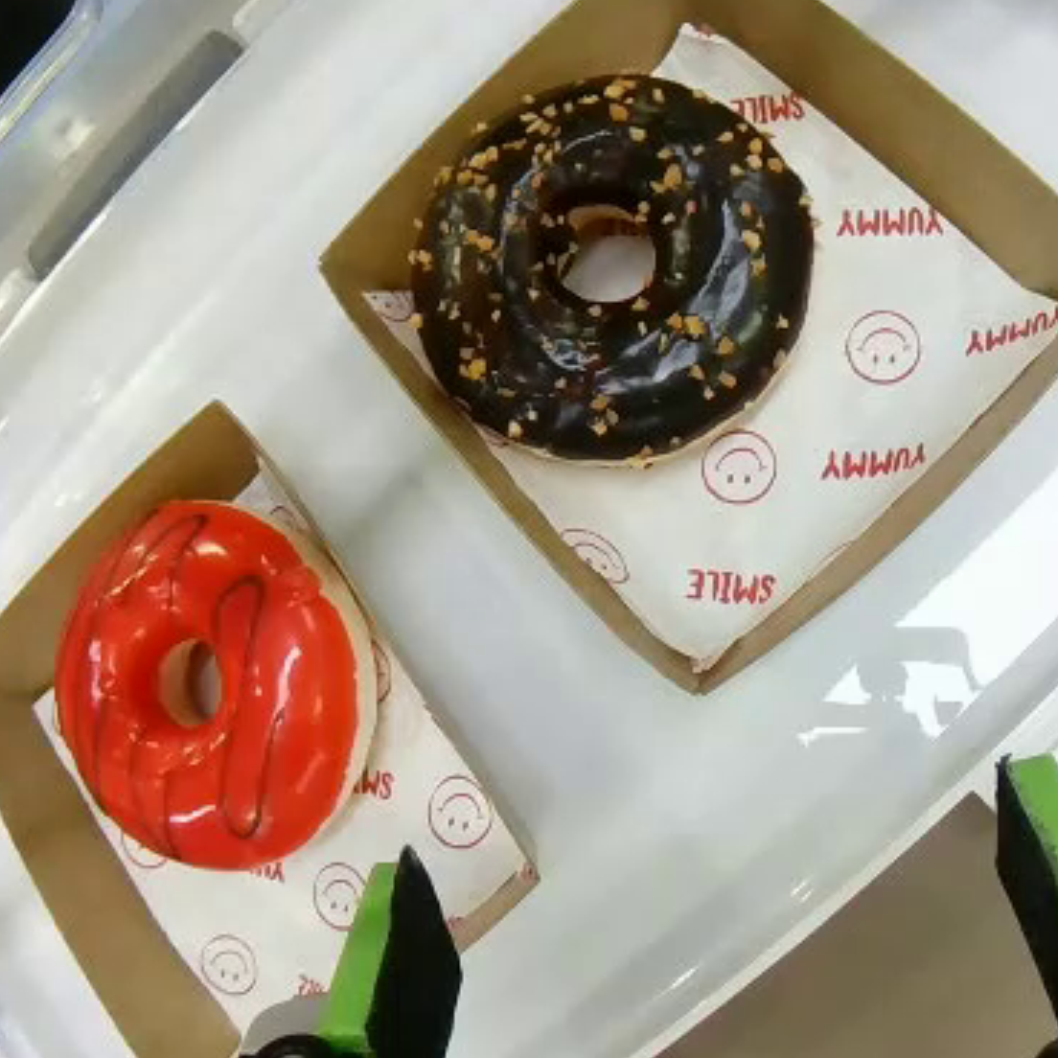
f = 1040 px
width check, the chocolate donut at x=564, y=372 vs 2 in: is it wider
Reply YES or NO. YES.
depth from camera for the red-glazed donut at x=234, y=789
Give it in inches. 8.3
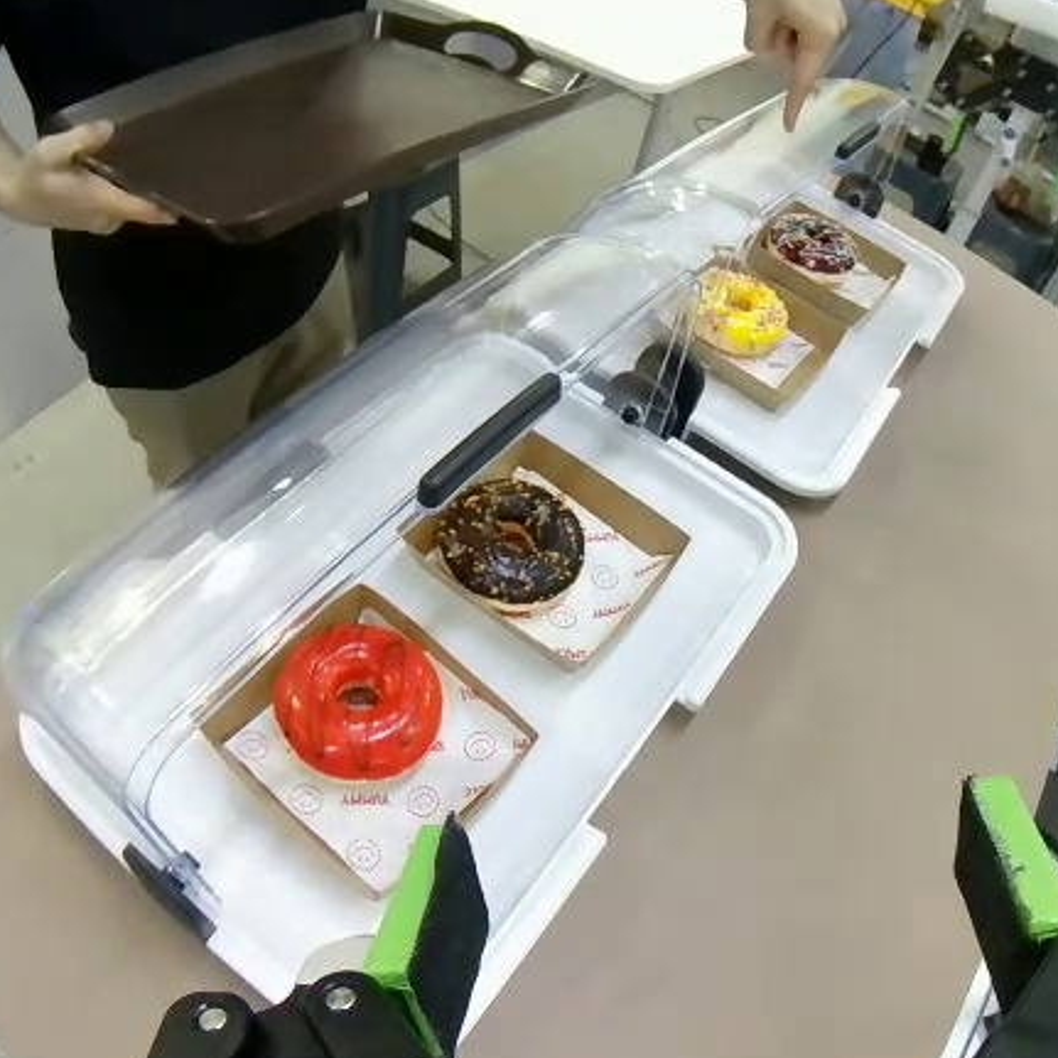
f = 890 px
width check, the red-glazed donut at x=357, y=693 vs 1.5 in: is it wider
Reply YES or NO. YES.
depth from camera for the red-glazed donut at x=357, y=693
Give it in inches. 19.6
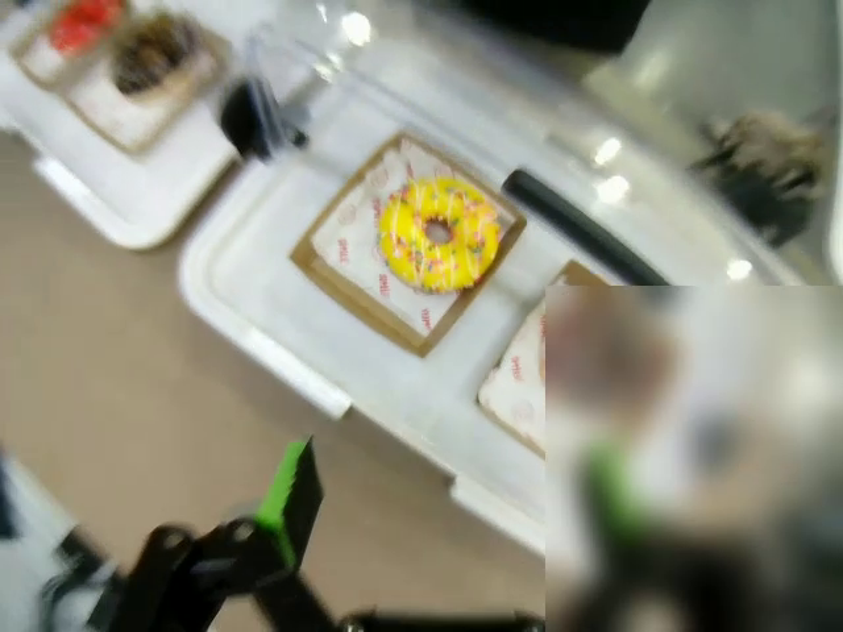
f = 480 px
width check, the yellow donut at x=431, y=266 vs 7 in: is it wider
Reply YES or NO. NO.
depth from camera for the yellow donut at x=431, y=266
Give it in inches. 14.0
